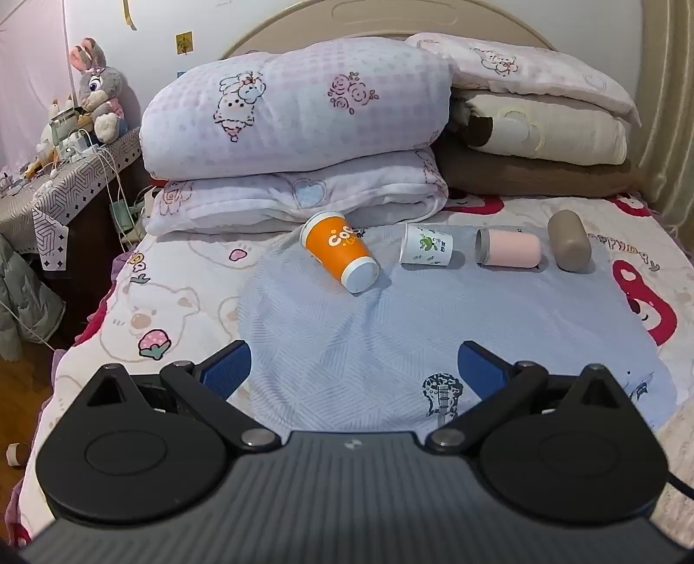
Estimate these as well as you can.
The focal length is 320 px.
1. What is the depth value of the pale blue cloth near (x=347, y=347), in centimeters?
42.3 cm.
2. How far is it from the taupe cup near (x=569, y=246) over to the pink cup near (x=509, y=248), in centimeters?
12.2 cm.
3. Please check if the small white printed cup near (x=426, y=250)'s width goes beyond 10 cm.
No.
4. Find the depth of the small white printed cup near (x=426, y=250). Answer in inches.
19.9 in.
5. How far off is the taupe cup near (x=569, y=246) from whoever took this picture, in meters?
0.471 m.
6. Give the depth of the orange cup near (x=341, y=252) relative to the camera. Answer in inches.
19.4 in.
